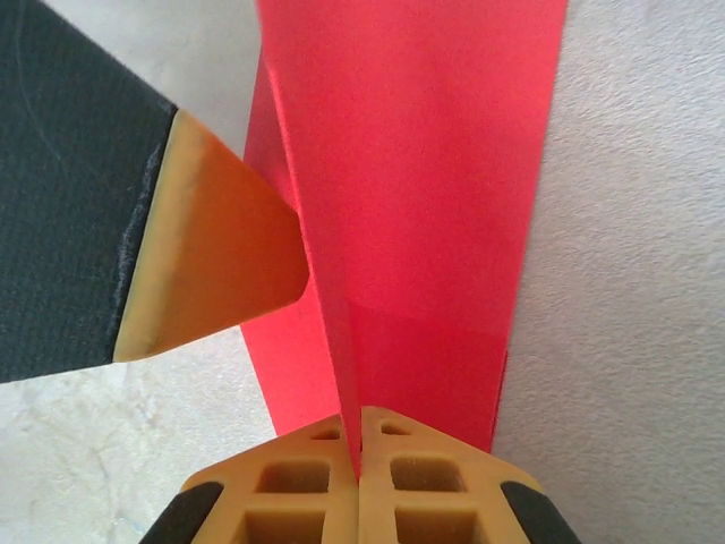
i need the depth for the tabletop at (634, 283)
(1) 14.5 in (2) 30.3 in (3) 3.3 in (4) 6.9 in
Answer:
(3)
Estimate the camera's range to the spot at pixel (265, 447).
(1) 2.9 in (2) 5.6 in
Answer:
(1)
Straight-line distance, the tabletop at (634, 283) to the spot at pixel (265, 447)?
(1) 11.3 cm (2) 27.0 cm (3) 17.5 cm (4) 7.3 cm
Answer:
(4)
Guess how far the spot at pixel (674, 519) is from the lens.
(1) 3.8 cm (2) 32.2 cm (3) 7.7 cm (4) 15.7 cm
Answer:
(3)
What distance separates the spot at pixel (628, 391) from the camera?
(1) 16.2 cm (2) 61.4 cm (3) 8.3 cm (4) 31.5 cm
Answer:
(3)
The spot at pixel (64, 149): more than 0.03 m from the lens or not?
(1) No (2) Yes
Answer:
(2)
